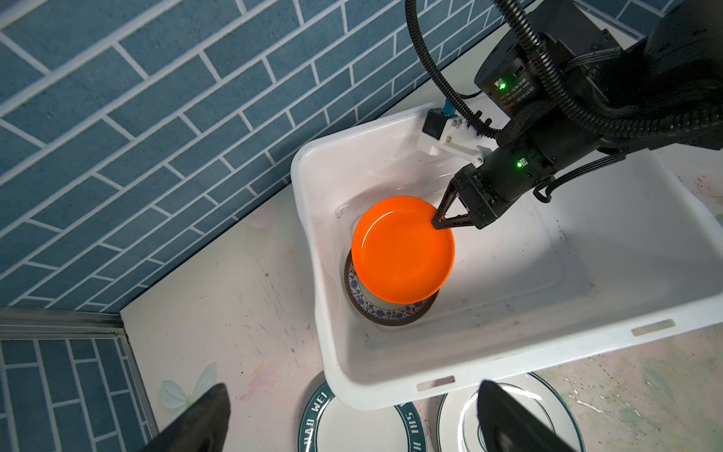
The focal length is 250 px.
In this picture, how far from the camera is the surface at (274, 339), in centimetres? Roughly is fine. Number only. 43
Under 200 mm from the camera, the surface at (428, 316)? No.
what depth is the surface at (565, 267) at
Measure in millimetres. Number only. 396
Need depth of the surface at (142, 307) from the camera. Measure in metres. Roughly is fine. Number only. 0.48
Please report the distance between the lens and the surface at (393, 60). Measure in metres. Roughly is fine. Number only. 0.46
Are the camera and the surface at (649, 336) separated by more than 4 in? Yes.
